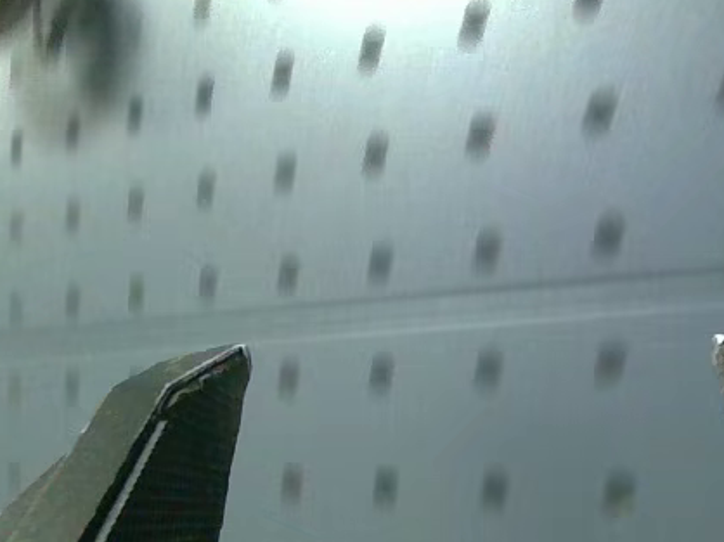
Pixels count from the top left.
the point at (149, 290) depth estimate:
203 millimeters
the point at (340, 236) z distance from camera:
179 millimeters
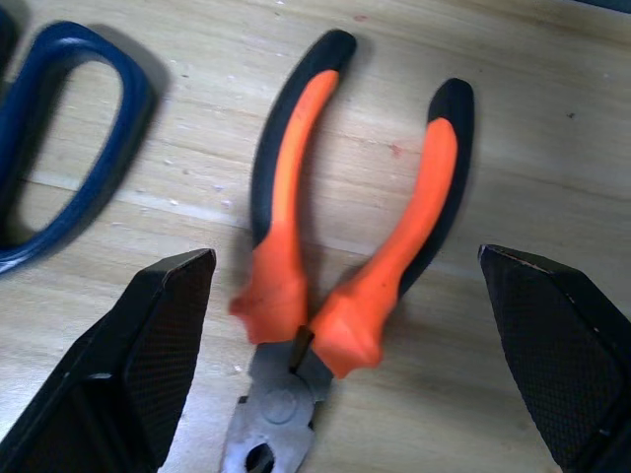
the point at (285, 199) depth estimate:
108 millimeters
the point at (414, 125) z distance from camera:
123 millimeters
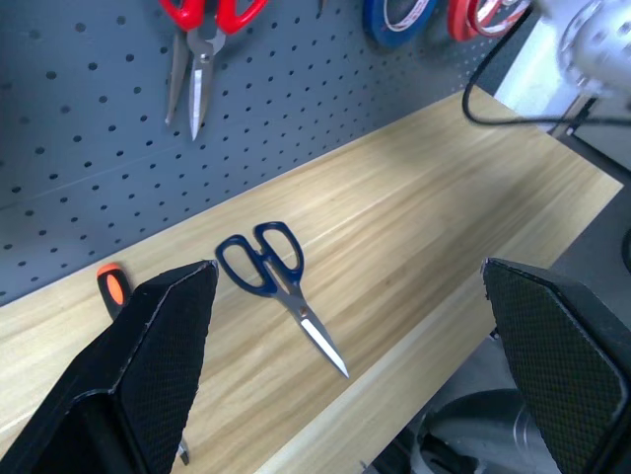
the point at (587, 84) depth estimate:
254 millimeters
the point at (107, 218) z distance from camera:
344 millimeters
